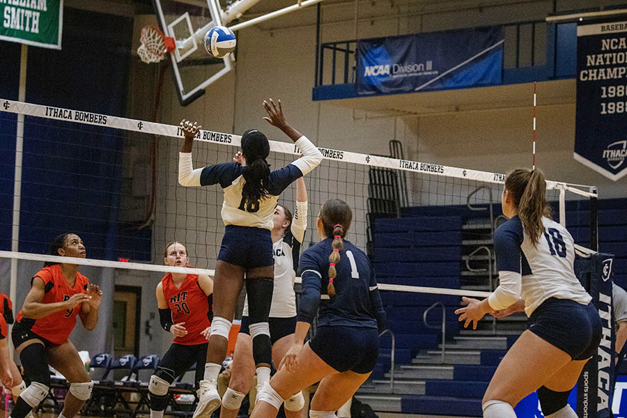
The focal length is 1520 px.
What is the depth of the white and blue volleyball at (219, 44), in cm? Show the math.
Opposite edges: (203, 41), (236, 41)
Physical size ≈ 28.9 cm
Apparent size = 236 - 203 = 33 px
Distance = focal length × physical size / apparent size = 1520 × 28.9 / 33 = 1331.2 cm
